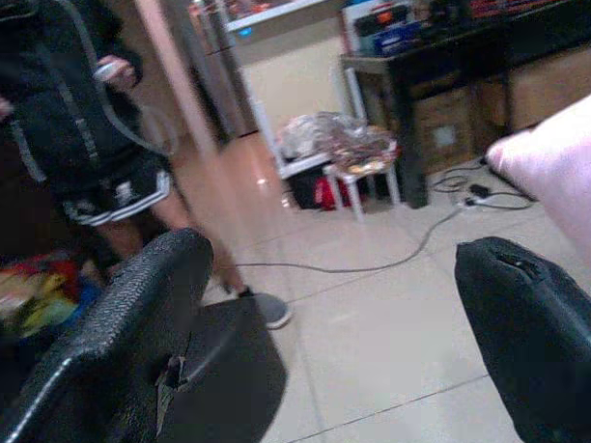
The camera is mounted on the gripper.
Quick one: depth of the spot at 172,361?
[1] 4 cm
[2] 2 cm
[3] 14 cm
[4] 7 cm
4
Between the spot at 193,256 and the spot at 84,192, which is further from where the shot was taken?
[1] the spot at 193,256
[2] the spot at 84,192
2
I need the actual distance from the spot at 172,361 to the spot at 288,303, not the on-screen one.
[1] 313 cm
[2] 142 cm
2
how far away is the spot at 84,192 from the spot at 158,243
[1] 275 cm
[2] 82 cm
[3] 123 cm
[4] 184 cm
3
Looking at this photo, what's the depth of the spot at 427,386?
[1] 101 cm
[2] 48 cm
1
How far would I have to move to get from the spot at 580,333 to the spot at 193,256 in a straight line?
[1] 27 cm
[2] 51 cm
[3] 7 cm
[4] 14 cm
3
How far away does the spot at 158,243 sit from the point where this was shot?
[1] 14 cm
[2] 9 cm
2
What's nearer the camera in this picture, the spot at 580,333 or the spot at 288,303?
[1] the spot at 580,333
[2] the spot at 288,303
1
